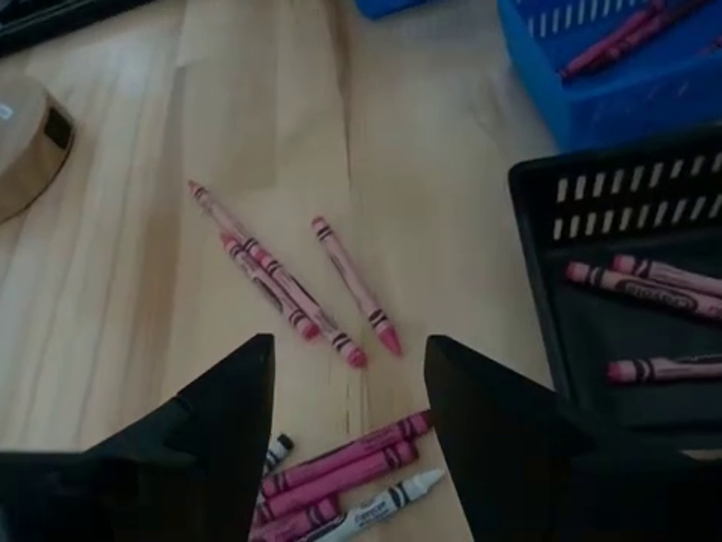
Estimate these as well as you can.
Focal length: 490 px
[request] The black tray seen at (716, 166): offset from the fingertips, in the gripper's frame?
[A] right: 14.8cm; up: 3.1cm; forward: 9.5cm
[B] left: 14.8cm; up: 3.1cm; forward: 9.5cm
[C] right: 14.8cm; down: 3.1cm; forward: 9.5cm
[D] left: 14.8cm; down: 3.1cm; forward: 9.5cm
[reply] [A] right: 14.8cm; up: 3.1cm; forward: 9.5cm
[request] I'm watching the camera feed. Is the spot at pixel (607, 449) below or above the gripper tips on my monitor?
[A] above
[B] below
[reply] [B] below
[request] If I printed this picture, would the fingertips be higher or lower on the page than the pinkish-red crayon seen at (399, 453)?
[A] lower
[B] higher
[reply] [B] higher
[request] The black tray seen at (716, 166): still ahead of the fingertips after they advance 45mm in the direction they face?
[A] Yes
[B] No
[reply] [A] Yes
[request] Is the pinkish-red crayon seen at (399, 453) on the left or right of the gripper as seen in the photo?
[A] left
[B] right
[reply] [B] right
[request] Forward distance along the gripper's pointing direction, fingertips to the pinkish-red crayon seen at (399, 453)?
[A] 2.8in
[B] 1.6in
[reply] [A] 2.8in
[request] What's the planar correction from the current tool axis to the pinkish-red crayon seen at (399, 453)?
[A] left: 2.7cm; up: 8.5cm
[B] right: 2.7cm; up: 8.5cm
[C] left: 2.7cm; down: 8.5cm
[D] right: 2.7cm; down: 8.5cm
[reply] [D] right: 2.7cm; down: 8.5cm
